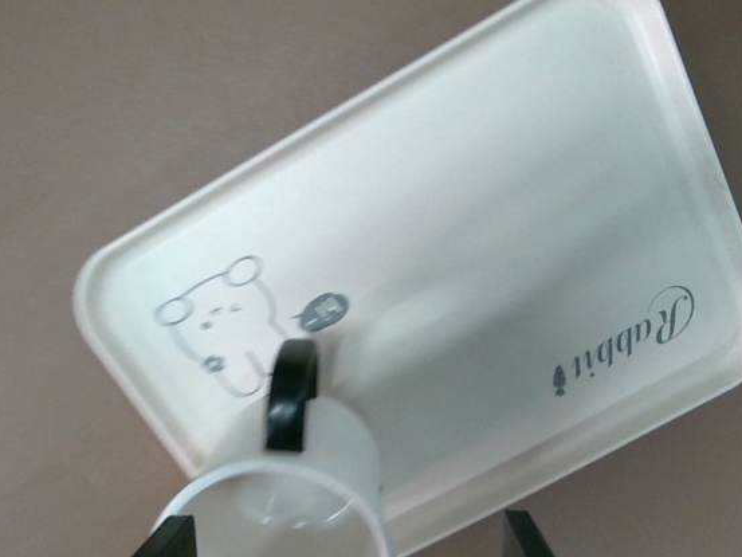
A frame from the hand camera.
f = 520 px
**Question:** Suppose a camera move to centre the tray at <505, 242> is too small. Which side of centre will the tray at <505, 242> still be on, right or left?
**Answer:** right

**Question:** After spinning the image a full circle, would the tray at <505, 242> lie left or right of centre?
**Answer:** right

